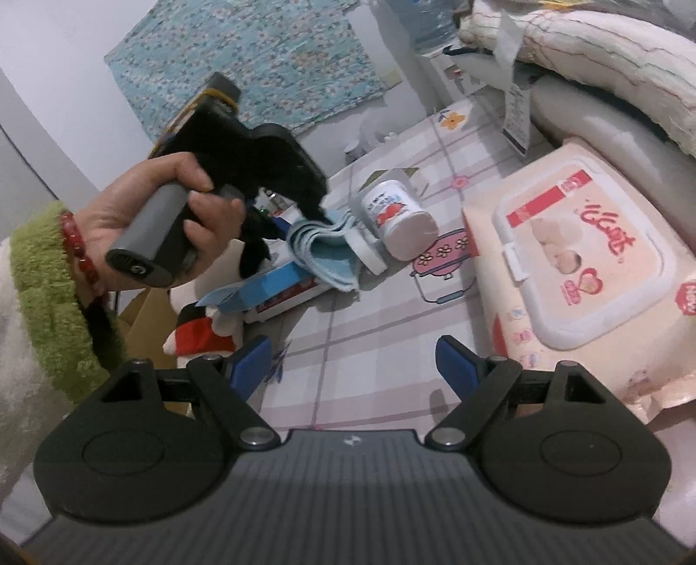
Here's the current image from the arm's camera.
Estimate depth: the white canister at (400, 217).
Seen from the camera, the white canister at (400, 217) lies at a depth of 0.255 m.
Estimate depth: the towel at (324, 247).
Seen from the camera, the towel at (324, 247) lies at a depth of 0.292 m.
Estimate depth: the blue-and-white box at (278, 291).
Seen from the camera, the blue-and-white box at (278, 291) lies at a depth of 0.302 m.
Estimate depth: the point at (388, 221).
Seen from the camera, the point at (388, 221) lies at a depth of 0.260 m.
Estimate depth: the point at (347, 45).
Seen from the camera, the point at (347, 45) lies at a depth of 1.378 m.
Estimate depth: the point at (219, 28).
Seen from the camera, the point at (219, 28) lies at a depth of 1.258 m.
